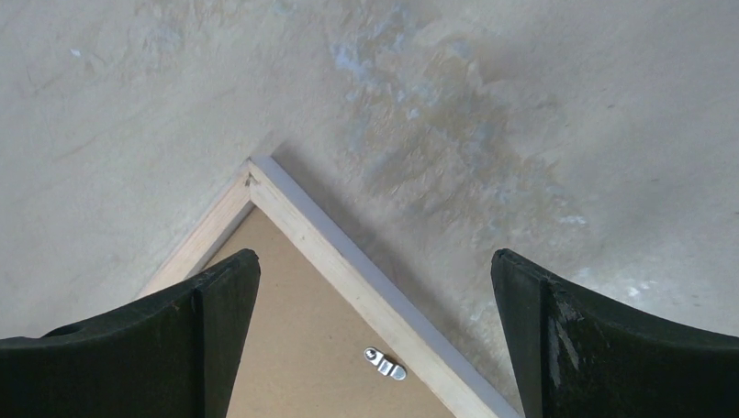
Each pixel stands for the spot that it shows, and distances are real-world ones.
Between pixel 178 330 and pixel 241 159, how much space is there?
141mm

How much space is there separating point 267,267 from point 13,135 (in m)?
0.20

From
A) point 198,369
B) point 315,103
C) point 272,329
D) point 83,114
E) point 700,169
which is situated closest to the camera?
point 198,369

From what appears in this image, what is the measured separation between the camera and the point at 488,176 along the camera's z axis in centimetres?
18.2

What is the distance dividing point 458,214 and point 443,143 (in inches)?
1.35

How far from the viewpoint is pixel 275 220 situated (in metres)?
0.21

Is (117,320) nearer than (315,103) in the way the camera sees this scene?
Yes

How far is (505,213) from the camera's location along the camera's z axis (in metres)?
0.18

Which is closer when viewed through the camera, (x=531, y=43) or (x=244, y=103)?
(x=531, y=43)

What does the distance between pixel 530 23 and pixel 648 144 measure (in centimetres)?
7.2

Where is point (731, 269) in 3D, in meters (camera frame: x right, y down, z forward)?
(0.150, 0.025, 0.159)

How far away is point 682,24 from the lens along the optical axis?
0.16 metres

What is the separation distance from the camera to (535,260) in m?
0.18

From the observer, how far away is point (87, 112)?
9.58 inches

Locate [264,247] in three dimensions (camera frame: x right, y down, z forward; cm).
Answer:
(-5.7, 2.1, 21.7)

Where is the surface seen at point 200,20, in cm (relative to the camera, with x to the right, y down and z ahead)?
(-9.0, -10.1, 21.5)

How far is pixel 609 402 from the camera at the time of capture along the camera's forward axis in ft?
0.24

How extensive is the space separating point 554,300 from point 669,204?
0.354 feet

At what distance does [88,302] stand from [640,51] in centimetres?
33.5

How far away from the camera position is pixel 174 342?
0.293ft

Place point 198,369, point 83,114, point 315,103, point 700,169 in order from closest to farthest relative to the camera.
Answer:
point 198,369 < point 700,169 < point 315,103 < point 83,114

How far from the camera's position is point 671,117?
0.524 feet

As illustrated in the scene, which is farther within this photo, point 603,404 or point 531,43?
point 531,43
